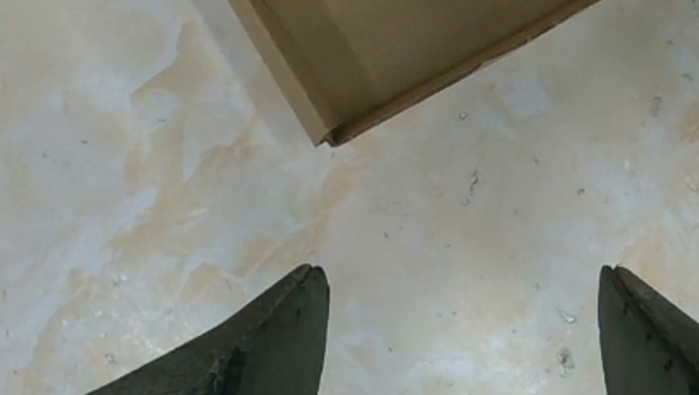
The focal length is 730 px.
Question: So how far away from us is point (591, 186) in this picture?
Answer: 0.217 meters or so.

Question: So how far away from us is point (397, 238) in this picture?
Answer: 0.223 meters or so.

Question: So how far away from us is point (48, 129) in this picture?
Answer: 0.224 meters or so.

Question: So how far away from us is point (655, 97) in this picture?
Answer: 0.212 meters or so.

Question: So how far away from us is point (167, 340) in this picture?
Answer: 0.231 meters or so.

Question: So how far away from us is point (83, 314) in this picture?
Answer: 0.231 meters or so.

